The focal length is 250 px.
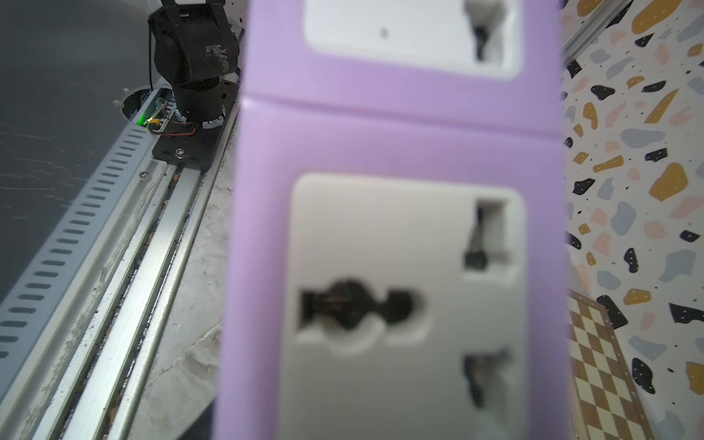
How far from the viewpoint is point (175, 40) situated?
0.278 m

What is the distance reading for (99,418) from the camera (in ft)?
0.679

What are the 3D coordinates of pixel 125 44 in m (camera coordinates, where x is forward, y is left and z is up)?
(0.431, 0.388, 0.285)

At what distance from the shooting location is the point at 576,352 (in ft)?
1.215

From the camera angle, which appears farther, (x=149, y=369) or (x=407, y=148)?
(x=149, y=369)

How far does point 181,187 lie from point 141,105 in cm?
16.1

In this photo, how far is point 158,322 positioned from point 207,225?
113 mm

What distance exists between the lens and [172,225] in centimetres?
30.5

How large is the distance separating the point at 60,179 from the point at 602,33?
1027mm

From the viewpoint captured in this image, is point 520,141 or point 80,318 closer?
point 520,141

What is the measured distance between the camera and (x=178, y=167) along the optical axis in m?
0.350

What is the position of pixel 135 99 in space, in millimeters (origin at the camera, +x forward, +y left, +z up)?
(379, 326, 171)

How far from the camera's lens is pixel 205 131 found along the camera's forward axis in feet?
1.245

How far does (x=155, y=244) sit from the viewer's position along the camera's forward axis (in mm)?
289

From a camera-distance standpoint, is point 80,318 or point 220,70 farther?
point 220,70

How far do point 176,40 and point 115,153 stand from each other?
16.5 centimetres

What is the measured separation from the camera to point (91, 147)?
31.9cm

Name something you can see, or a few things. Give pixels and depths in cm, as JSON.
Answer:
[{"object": "power strip", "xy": [400, 132], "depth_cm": 4.6}]
